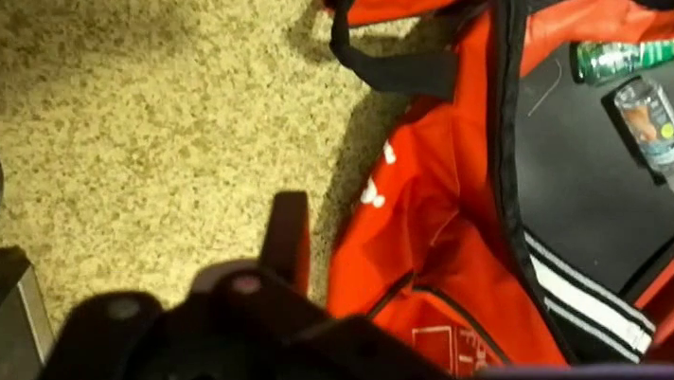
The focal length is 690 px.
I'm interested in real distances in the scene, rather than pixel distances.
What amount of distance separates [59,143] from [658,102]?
441 millimetres

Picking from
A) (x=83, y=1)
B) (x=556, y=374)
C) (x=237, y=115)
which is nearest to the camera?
(x=556, y=374)

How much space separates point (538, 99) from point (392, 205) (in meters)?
0.146

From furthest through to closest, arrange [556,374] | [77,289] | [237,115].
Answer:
[77,289] > [237,115] > [556,374]

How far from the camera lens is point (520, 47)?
17.38 inches

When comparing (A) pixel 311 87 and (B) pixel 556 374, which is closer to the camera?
(B) pixel 556 374

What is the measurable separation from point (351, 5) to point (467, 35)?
0.080 m

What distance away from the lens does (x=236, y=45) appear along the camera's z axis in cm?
49.8

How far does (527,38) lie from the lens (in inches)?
18.54

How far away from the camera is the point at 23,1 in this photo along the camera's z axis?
0.475m

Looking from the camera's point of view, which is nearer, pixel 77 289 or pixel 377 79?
pixel 377 79

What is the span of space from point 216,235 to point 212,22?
16.6 cm

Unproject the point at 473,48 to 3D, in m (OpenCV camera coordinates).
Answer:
(0.089, -0.092, 0.445)

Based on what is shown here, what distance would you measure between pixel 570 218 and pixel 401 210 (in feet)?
0.537

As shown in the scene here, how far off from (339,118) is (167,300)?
203mm

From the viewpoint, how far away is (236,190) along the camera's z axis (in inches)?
21.25

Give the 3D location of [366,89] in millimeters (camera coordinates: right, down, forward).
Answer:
(23, -76, 520)

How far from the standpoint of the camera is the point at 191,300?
0.400 feet

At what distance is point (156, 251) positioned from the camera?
55.2cm

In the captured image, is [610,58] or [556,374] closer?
[556,374]

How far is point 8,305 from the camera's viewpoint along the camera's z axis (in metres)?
0.476

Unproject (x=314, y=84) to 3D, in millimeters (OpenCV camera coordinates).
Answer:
(-16, -79, 514)

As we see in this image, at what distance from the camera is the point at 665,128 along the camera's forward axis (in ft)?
1.668
